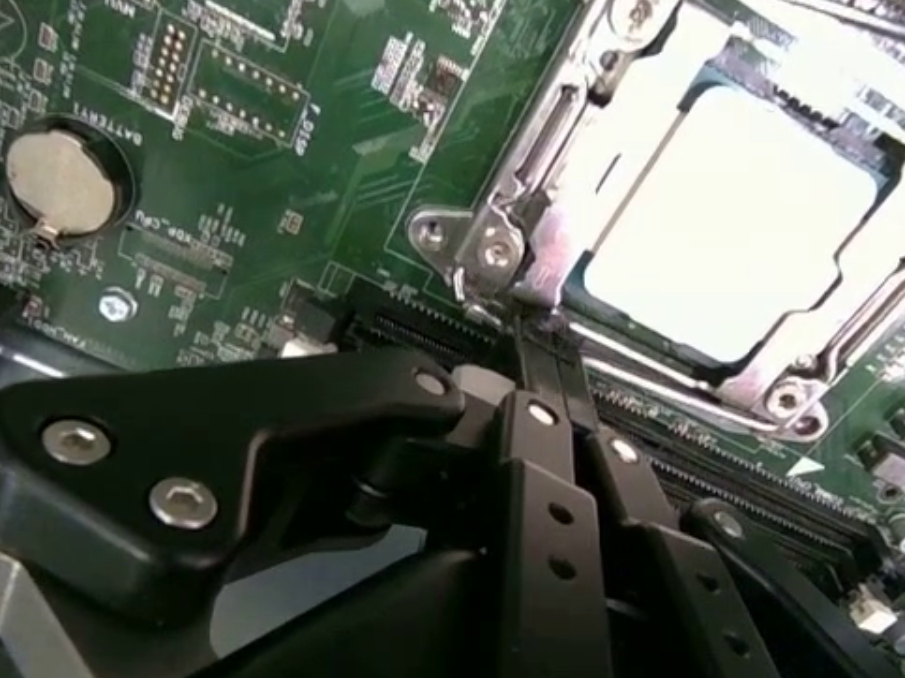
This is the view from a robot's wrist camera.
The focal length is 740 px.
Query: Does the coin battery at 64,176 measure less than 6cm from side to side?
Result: yes
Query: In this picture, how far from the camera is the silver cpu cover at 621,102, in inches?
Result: 4.9
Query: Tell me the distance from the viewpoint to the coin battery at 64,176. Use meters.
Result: 0.137
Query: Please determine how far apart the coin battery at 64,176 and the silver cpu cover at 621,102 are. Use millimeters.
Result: 102
